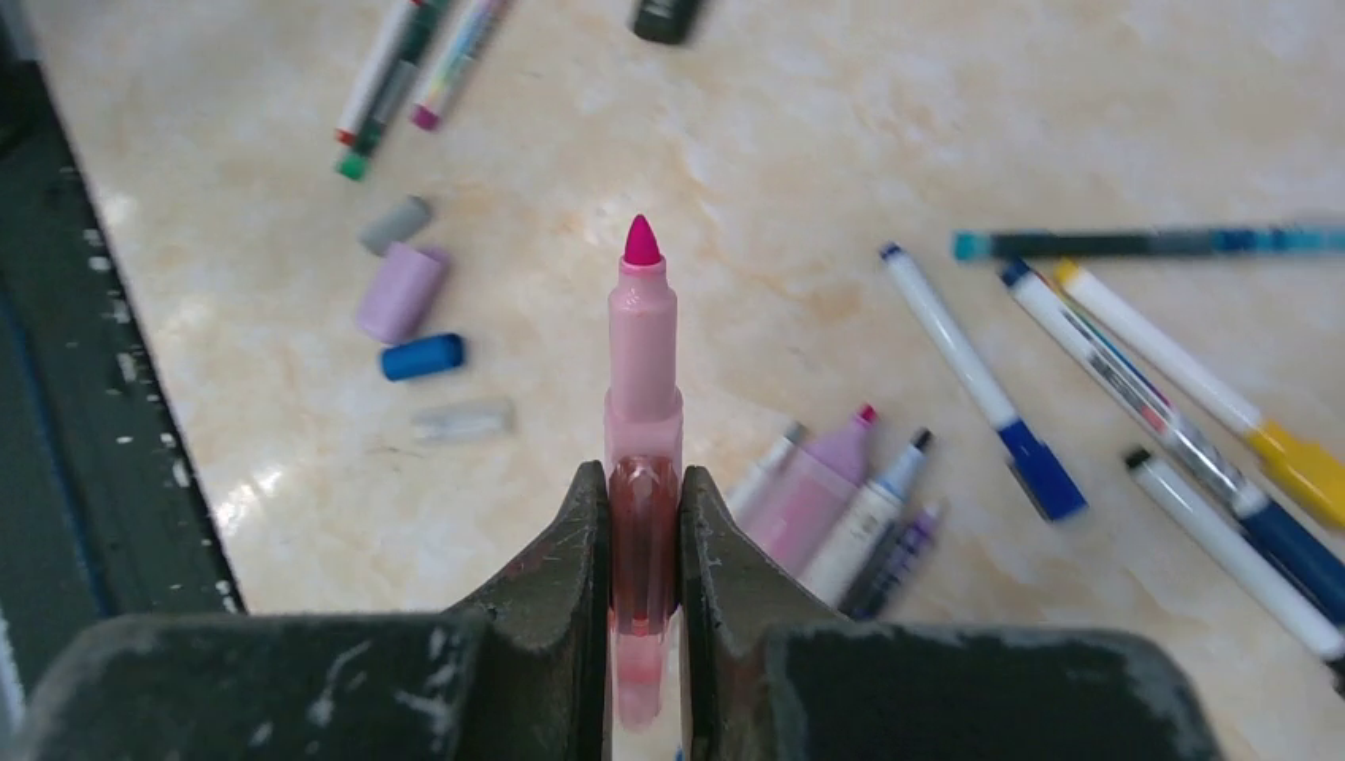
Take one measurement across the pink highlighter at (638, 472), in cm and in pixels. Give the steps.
Actual span ≈ 1.2 cm
Endpoints: (609, 472), (679, 472)
Span in pixels = 679 − 609 = 70 px
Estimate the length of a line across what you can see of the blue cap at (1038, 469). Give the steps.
Actual span ≈ 3.1 cm
Endpoints: (1009, 426), (1068, 514)
Span in pixels = √((1068 − 1009)² + (514 − 426)²) = 106 px
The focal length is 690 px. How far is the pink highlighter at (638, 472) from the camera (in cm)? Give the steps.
Distance = focal length × actual span ÷ span in pixels = 690 × 1.2 ÷ 70 = 11.8 cm
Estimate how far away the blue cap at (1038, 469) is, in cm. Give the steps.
Distance = focal length × actual span ÷ span in pixels = 690 × 3.1 ÷ 106 = 20.2 cm
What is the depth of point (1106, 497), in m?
0.217
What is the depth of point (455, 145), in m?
0.301
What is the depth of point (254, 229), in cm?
32.4
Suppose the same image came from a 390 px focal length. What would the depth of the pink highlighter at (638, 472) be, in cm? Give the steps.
Distance = focal length × actual span ÷ span in pixels = 390 × 1.2 ÷ 70 = 6.7 cm
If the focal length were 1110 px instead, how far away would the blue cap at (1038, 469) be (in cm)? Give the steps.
Distance = focal length × actual span ÷ span in pixels = 1110 × 3.1 ÷ 106 = 32.5 cm
